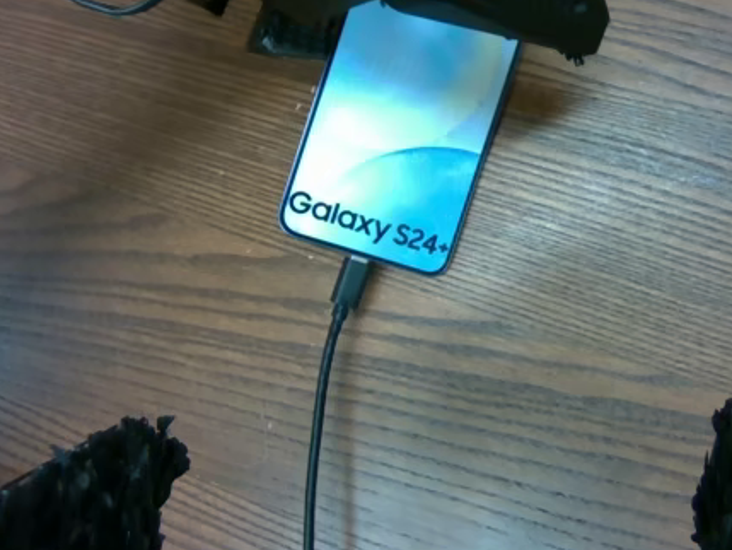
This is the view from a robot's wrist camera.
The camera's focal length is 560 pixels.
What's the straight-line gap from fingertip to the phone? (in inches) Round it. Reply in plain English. The fingertips are 7 inches from the phone.
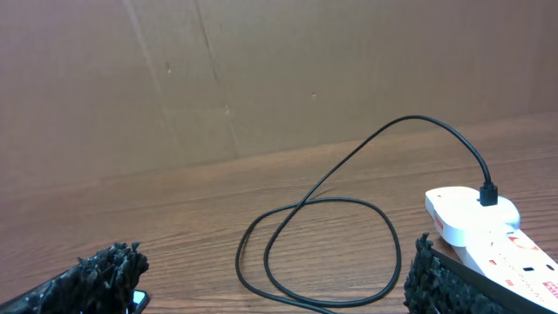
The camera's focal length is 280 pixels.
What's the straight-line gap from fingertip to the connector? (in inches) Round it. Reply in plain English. The fingertips are 10 inches from the connector.
